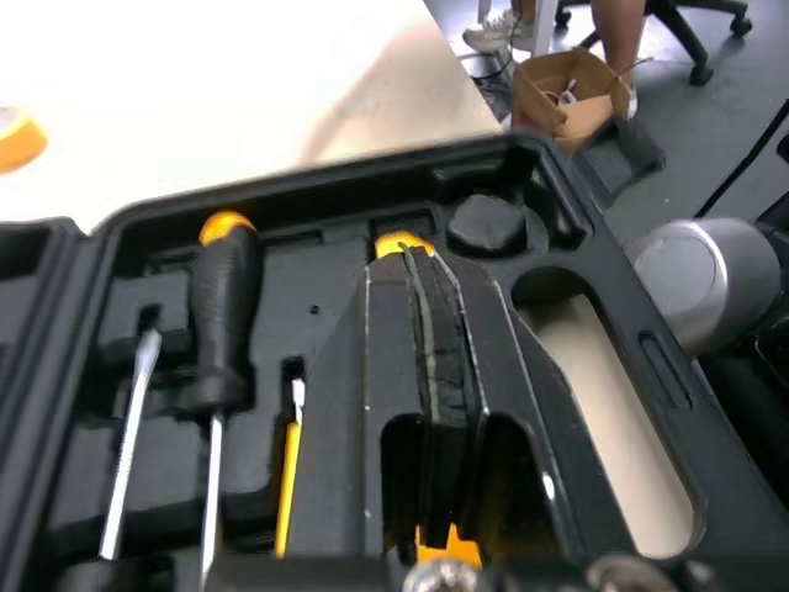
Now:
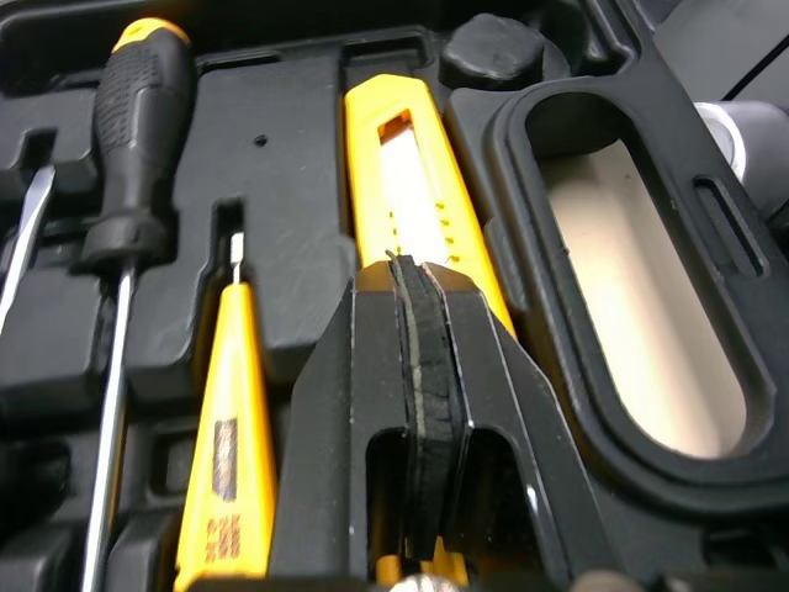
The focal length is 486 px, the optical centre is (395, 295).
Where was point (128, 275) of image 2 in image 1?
[219, 420]
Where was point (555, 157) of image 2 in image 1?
[543, 300]
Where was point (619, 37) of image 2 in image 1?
[579, 217]
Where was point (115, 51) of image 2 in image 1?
[203, 243]
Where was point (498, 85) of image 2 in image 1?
[491, 253]
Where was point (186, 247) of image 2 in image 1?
[261, 396]
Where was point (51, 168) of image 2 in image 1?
[156, 334]
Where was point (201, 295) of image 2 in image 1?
[274, 433]
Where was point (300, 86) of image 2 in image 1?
[340, 263]
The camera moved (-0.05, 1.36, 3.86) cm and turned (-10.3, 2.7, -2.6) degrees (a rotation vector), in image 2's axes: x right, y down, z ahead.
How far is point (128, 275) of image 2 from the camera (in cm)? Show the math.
Same point in image 1: (219, 420)
Lens distortion: small
With the camera's turn undone = (219, 420) rotated by (10.3, -2.7, 2.6) degrees = (194, 323)
Shift in x = 194 - 128 = 66 px
Pixels from centre = 194 - 395 = -201 px
Depth = (focal length * move right - pixels from centre * move ahead) / shift = (486 * (-0.05) - (-201) * 3.86) / 66 = (-24.3 - (-775.86)) / 66 = 751.56 / 66 = 11.4 cm
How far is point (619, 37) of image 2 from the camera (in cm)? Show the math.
Same point in image 1: (579, 217)
Lens distortion: small
With the camera's turn undone = (579, 217) rotated by (10.3, -2.7, 2.6) degrees = (566, 134)
Shift in y = 134 - 37 = 97 px
Pixels from centre = 134 - 295 = -161 px
Depth = (focal length * move down - pixels from centre * move ahead) / shift = (486 * 1.36 - (-161) * 3.86) / 97 = (660.96 - (-621.46)) / 97 = 1282.42 / 97 = 13.2 cm
